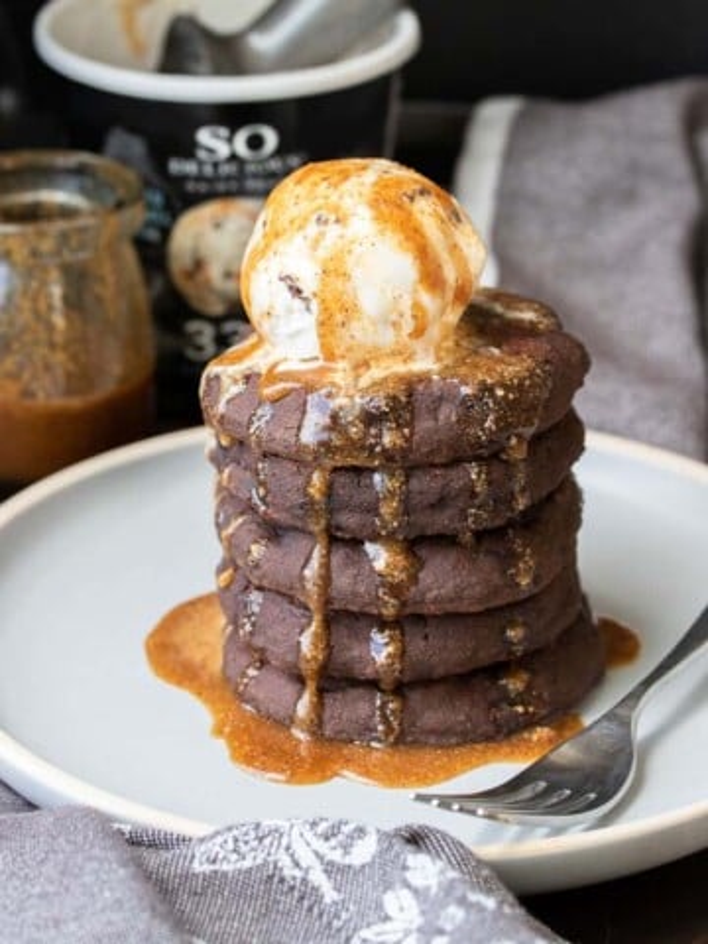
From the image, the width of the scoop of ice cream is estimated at 2.1 inches.
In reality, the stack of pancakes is 3.4 inches wide.
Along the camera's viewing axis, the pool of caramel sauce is 25.6 inches out.
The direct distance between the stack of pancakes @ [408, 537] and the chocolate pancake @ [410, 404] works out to 1.2 inches.
